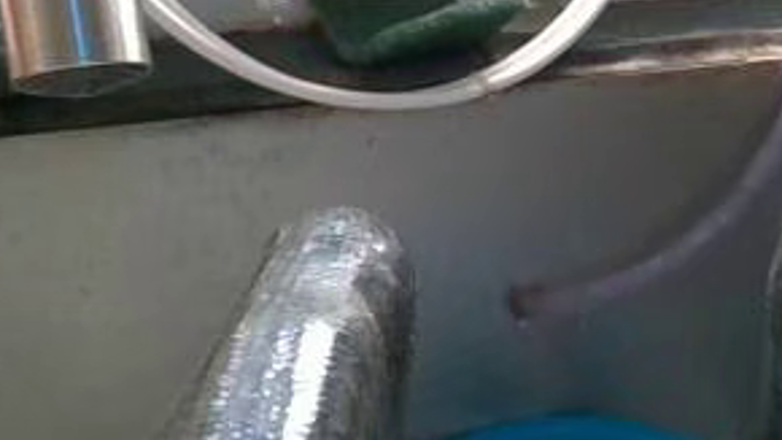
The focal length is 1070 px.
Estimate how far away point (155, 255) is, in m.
0.397
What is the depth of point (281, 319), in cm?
7.4
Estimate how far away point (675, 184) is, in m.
0.465
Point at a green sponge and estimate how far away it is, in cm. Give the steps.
Position in the image: (376, 28)
Edge pixels: (322, 28), (502, 28)
Span in pixels = 502 - 322 = 180 px
Physical span ≈ 7.0 cm
Depth = focal length · physical span / span in pixels = 1070 · 7.0 / 180 = 41.6 cm
